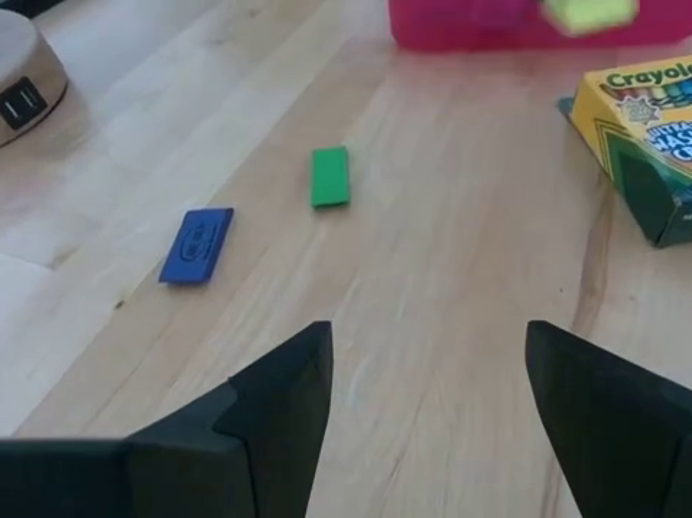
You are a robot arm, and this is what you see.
Along the viewing direction, how far away is pixel (435,341) (m)? Use a full sentence.

The depth of pixel (435,341) is 0.182 metres.

0.3 metres: is pixel (379,482) farther than that from the camera? (yes/no)

No

Would you say pixel (447,192) or pixel (606,430) is farther from the camera? Use a full sentence.

From the camera's viewpoint, the farther of pixel (447,192) and pixel (606,430) is pixel (447,192).

What's the camera depth reading for pixel (490,56) (m)? Use a full sentence.

Measured from the camera, pixel (490,56) is 0.309 metres away.

What's the z-distance of pixel (155,192) from the camera (m)? Use a full sentence.

By my estimate, pixel (155,192) is 0.264 metres from the camera.

From this vantage point, how far off is pixel (660,25) (m)? Use a full sentence.

From the lens, pixel (660,25) is about 0.280 metres away.

So how far is pixel (660,25) from pixel (435,341) (m)? Use a full sentence.

The direct distance between pixel (660,25) and pixel (435,341) works out to 0.265 metres.

